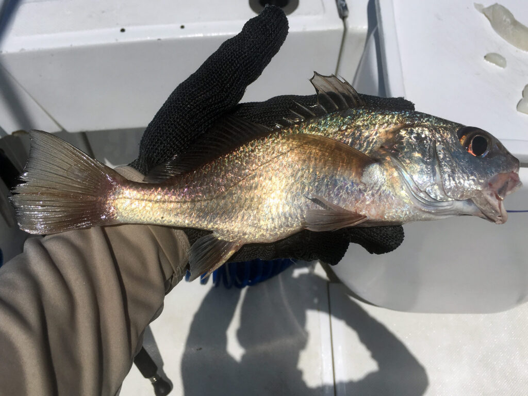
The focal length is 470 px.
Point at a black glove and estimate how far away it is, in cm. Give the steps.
Position in the image: (223, 101)
Edges: (202, 65), (342, 257)
Apparent span = √((342 - 202)² + (257 - 65)²) = 238 px
Actual span ≈ 15.5 cm
Distance = focal length · actual span / apparent span = 470 · 15.5 / 238 = 30.6 cm
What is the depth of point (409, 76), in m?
0.323
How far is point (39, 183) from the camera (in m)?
0.267
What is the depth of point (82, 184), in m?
0.270
